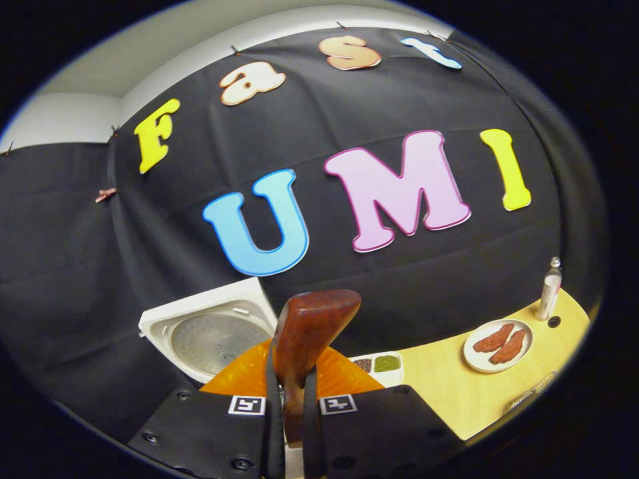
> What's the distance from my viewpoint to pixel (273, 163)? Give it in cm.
The z-distance from the camera to pixel (273, 163) is 53.5 cm.
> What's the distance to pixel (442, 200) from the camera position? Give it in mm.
The distance between the lens and pixel (442, 200) is 501 mm.
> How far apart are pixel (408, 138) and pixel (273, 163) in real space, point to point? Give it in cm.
Pixel (273, 163) lies at a distance from pixel (408, 138) of about 38.1 cm.
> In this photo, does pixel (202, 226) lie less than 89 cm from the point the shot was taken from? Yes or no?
yes
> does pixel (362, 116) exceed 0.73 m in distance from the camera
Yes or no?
no
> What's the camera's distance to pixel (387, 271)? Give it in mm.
Pixel (387, 271) has a depth from the camera of 553 mm.
